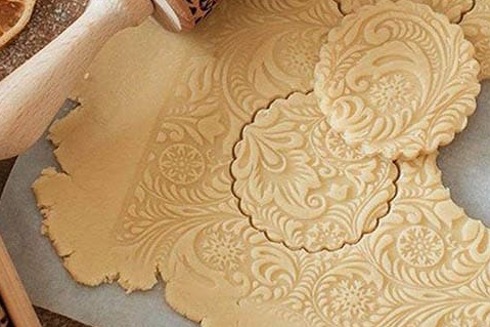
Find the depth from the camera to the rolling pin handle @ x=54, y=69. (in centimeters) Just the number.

76.2

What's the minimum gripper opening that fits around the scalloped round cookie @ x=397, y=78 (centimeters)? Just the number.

7.5

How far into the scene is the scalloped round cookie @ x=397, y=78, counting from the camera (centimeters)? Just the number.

80.6

